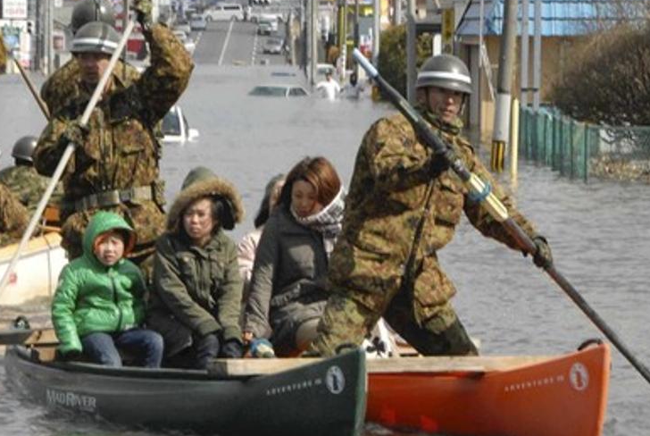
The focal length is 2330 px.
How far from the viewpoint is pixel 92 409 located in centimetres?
1283

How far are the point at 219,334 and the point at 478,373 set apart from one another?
4.93 ft

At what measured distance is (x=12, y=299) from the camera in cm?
1907

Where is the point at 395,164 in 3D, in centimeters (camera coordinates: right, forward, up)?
(35, 1146, 26)

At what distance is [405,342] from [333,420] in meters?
2.07

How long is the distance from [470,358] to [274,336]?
125 cm

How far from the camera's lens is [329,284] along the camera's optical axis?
12075 mm

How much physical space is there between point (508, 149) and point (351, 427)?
2303 cm

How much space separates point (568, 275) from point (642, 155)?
1216 cm

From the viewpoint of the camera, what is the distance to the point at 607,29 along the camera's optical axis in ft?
137

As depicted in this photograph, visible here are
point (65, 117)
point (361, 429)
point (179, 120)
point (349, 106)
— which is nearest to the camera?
point (361, 429)

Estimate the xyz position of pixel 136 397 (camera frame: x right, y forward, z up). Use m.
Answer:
(-1.01, 12.45, -0.96)

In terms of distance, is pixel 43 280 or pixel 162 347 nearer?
pixel 162 347

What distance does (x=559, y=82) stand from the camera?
4185 cm

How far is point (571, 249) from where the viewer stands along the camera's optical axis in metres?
24.4

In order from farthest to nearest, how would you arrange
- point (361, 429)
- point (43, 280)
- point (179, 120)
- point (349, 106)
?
point (349, 106) > point (179, 120) > point (43, 280) > point (361, 429)

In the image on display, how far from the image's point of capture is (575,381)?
1177 centimetres

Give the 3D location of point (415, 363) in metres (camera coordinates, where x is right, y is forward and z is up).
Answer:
(0.47, 12.17, -0.76)

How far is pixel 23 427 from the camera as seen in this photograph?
521 inches

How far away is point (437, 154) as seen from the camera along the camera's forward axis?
36.6 ft

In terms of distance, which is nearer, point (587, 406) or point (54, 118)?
point (587, 406)

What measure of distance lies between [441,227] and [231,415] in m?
1.45

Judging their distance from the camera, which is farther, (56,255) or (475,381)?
(56,255)
